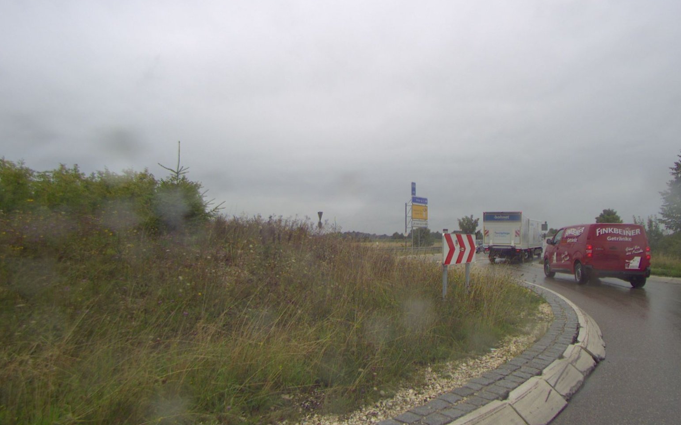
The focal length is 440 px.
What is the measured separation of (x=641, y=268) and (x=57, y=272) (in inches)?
572

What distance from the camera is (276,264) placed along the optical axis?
7121 mm

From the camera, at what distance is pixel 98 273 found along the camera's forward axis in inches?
227

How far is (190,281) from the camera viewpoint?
5.47m

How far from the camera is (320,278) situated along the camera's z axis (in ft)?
22.0

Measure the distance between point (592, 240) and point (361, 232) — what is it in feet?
23.0

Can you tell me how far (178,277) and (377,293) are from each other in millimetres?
3114

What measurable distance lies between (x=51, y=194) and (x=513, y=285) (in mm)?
10295

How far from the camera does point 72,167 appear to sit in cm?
1130

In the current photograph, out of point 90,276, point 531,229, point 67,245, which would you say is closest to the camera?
point 90,276

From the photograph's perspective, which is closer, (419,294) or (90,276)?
(90,276)

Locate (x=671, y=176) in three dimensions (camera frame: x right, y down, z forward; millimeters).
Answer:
(19303, -1987, 25761)

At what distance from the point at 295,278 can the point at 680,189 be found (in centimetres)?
2664

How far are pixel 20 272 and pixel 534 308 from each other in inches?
295

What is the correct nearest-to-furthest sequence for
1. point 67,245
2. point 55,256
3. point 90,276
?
point 90,276
point 55,256
point 67,245

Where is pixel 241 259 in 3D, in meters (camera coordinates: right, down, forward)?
(-1.45, 0.66, 6.41)

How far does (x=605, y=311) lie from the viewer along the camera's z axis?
8212 millimetres

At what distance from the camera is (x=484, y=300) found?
22.3 feet

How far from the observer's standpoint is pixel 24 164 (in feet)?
33.6

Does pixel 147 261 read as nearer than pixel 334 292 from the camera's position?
Yes

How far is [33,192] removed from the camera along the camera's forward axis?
38.0 ft

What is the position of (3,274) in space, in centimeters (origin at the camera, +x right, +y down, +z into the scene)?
(-402, 72, 516)

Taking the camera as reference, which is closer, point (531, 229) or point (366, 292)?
point (366, 292)
